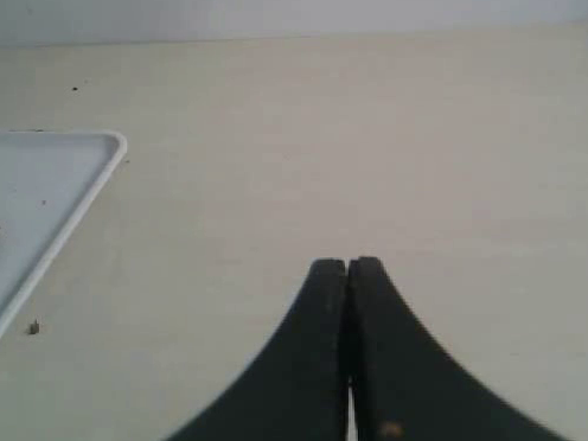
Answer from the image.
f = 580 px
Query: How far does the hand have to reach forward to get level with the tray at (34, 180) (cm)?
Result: roughly 33 cm
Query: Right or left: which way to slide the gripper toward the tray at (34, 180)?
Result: left
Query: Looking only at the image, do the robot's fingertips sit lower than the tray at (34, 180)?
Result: yes
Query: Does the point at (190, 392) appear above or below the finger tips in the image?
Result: below
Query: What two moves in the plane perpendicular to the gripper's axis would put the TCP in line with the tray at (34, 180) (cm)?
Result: left by 24 cm; down by 12 cm
